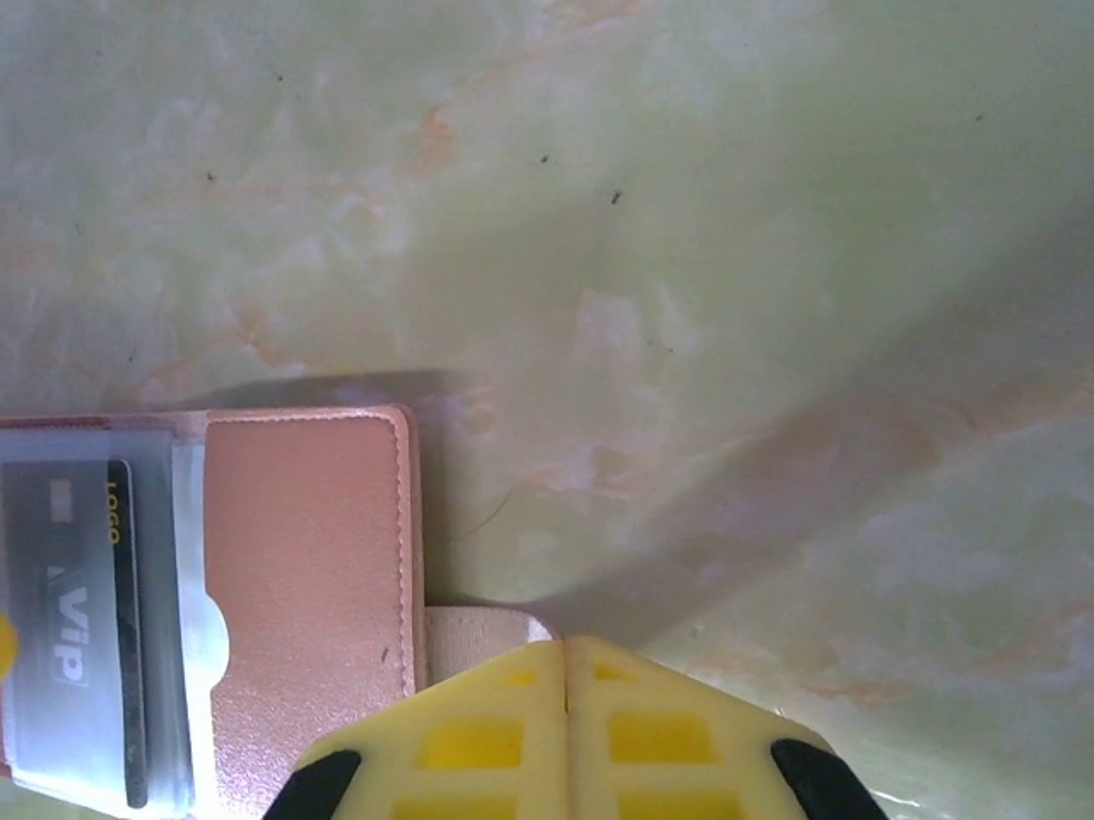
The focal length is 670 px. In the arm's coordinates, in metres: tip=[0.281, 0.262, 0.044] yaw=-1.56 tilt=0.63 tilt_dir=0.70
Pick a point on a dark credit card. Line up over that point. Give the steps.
Dark credit card: at (70, 533)
Spot straight below the gripper: (636, 614)
Offset right in the picture ~ -0.140 m
Offset up in the picture ~ 0.013 m
Picture right, in the arm's axes = (cos(yaw), sin(yaw)) = (cos(-1.56), sin(-1.56)) = (0.011, -1.000)
Picture up, in the arm's axes = (-sin(yaw), cos(yaw)) = (1.000, 0.011)
Move = offset right * picture right + offset up * picture up = -0.140 * (0.011, -1.000) + 0.013 * (1.000, 0.011) = (0.011, 0.140) m
Goal = tip + move = (0.281, 0.262) + (0.011, 0.140) = (0.292, 0.402) m
Length of the move = sqrt(0.011**2 + 0.140**2) = 0.140 m
Already lined up (within 0.02 m)? 0.140 >= 0.02, so no
